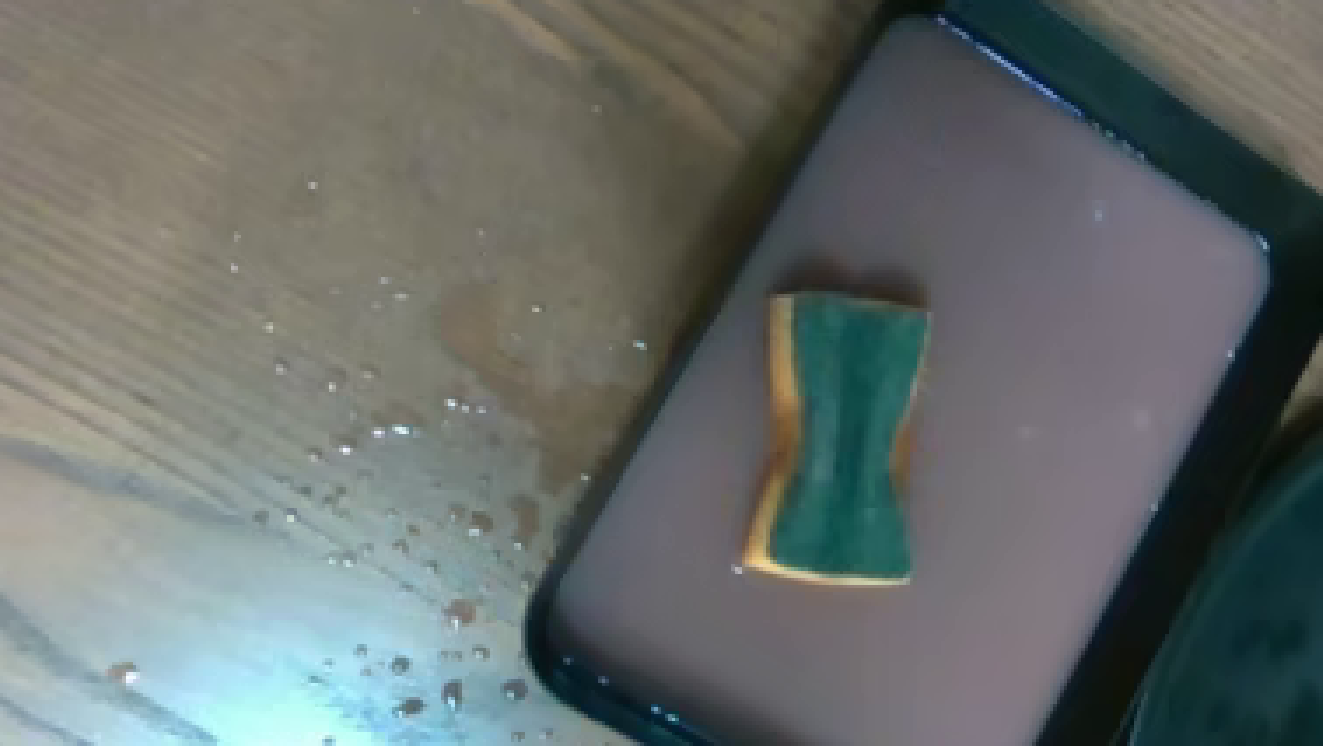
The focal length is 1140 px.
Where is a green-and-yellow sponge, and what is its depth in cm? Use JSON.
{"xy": [834, 439], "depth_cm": 36.8}
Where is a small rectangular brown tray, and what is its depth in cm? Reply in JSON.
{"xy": [1006, 362], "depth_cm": 40.3}
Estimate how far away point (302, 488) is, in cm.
36.4
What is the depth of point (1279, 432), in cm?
42.4
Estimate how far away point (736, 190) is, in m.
0.391
